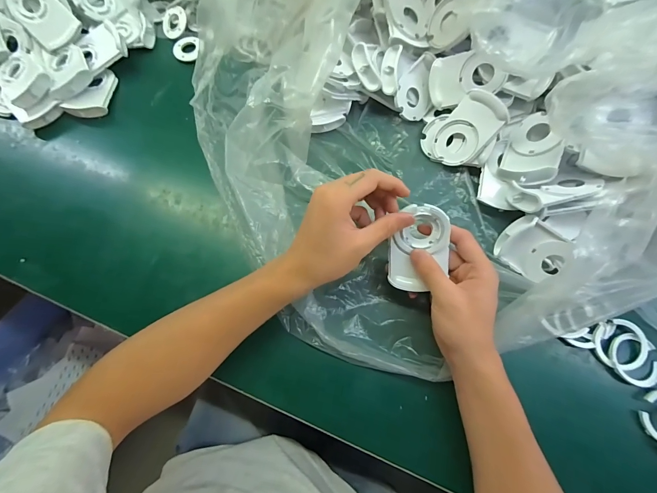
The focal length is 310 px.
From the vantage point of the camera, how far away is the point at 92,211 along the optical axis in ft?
1.27

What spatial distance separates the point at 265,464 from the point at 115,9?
2.221ft

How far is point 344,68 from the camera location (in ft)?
1.29

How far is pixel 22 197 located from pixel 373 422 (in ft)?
1.61

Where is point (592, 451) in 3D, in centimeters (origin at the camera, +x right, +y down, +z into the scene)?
(25.9, 20.1, 30.8)

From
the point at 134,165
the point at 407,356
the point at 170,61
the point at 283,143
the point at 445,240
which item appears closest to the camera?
the point at 445,240

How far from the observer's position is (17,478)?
0.685 feet

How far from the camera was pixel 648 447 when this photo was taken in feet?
1.00

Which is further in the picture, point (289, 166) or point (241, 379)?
point (289, 166)

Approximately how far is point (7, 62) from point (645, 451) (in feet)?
2.87

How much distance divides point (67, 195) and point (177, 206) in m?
0.14

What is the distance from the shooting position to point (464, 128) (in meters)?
0.37

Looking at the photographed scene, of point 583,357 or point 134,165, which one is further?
point 134,165

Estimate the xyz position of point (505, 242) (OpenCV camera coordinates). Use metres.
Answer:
(0.194, -0.004, 0.344)

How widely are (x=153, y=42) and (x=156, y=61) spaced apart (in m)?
0.03

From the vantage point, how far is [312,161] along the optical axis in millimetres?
388

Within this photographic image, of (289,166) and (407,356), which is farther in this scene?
(289,166)

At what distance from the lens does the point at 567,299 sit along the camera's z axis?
319mm

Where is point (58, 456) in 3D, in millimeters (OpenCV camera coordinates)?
(-196, 152, 227)

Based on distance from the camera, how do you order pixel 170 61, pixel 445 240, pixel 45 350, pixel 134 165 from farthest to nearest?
pixel 45 350, pixel 170 61, pixel 134 165, pixel 445 240

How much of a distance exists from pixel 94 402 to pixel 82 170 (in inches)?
11.55

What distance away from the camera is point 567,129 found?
1.084 feet

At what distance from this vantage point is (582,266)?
0.965 ft
